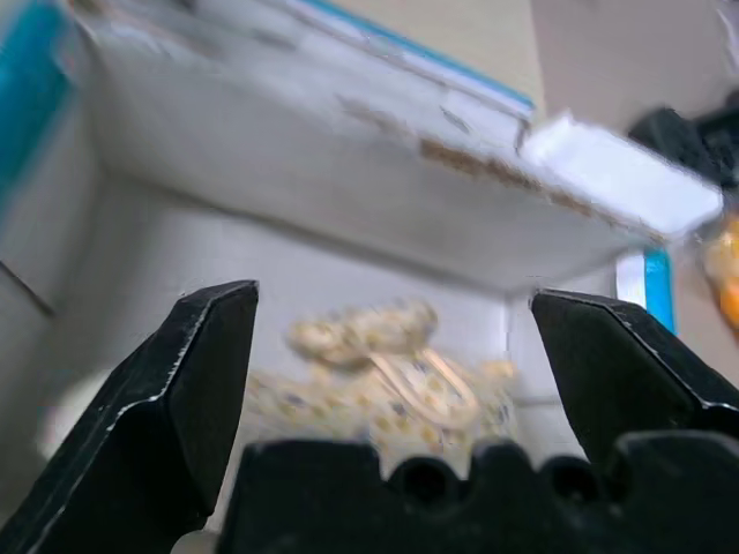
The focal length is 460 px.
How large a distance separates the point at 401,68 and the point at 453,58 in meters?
0.047

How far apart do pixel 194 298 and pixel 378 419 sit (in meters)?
0.114

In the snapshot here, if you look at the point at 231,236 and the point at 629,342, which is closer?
the point at 629,342

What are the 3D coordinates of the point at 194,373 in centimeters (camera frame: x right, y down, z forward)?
(-2.4, 1.4, 6.5)

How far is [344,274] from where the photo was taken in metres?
0.213

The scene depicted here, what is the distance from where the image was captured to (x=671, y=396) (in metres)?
0.062

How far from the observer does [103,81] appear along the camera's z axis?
13.4cm

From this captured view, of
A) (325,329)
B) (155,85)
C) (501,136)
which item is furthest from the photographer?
(501,136)

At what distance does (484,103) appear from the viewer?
0.308 meters

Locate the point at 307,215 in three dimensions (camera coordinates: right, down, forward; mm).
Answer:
(-24, -26, 195)

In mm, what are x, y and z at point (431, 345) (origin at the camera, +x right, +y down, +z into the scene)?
(32, 33, 219)

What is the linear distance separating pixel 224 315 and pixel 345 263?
0.450ft

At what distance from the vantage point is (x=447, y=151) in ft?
0.492

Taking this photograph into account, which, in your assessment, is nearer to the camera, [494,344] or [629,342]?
[629,342]

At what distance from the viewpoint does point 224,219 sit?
0.659 feet

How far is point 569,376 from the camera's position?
8.6 centimetres

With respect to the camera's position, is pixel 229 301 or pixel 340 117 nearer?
pixel 229 301

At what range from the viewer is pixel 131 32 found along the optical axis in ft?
0.401

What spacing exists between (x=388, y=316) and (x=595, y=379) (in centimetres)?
11.6

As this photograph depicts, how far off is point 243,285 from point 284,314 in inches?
4.00

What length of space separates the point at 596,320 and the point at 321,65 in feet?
0.754

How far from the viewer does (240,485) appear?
51 millimetres

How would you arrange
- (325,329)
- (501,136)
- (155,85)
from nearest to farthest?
(155,85)
(325,329)
(501,136)
